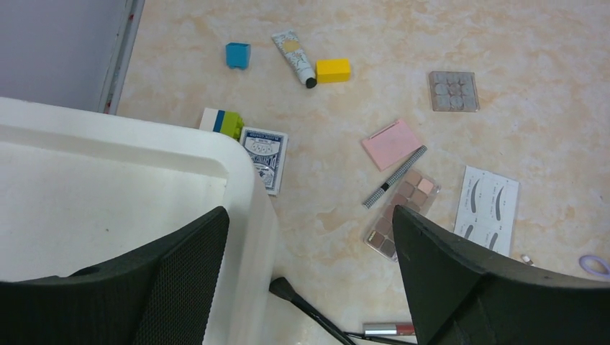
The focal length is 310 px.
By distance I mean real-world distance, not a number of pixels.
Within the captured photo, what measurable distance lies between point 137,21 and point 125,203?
1.500 feet

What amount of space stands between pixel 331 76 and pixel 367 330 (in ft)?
1.170

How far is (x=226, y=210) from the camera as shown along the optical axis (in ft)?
0.508

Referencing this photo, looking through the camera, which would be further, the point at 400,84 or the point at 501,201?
the point at 400,84

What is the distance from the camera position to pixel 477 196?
0.447 metres

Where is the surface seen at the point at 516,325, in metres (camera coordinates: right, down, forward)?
(0.041, 0.030, 0.060)

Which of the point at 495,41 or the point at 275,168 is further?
the point at 495,41

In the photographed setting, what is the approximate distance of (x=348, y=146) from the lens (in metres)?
0.460

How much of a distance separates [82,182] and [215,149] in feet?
0.316

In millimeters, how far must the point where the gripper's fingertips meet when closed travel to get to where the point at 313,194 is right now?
289

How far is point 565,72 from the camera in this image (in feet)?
1.683

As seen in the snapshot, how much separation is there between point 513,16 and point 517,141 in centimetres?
24.0

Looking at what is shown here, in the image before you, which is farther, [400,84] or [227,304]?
[400,84]

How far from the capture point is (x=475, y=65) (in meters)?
0.508

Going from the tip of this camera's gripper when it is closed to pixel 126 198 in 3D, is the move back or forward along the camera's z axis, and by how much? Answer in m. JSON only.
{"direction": "forward", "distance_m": 0.036}

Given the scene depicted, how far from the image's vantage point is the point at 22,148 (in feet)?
0.626

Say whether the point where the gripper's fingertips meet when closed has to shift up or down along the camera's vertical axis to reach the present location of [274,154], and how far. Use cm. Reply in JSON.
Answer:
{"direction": "up", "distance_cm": 4.6}

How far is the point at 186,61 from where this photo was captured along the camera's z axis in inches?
19.07

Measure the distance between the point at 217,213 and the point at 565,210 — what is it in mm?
520

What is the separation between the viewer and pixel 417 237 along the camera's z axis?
0.370 ft

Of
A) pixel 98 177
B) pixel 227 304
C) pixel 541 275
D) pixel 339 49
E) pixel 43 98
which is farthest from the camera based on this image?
pixel 339 49

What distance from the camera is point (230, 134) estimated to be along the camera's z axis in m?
0.425

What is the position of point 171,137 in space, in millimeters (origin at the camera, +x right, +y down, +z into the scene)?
(-72, -18, 160)

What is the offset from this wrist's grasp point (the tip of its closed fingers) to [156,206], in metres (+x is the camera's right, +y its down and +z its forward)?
(-0.091, 0.001, 0.035)

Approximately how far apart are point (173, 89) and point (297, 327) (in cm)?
38.3

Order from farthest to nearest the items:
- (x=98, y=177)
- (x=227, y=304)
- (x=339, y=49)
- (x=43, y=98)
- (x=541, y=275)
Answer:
1. (x=339, y=49)
2. (x=43, y=98)
3. (x=98, y=177)
4. (x=227, y=304)
5. (x=541, y=275)

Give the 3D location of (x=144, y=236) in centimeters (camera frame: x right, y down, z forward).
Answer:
(-9.7, 3.7, 18.1)
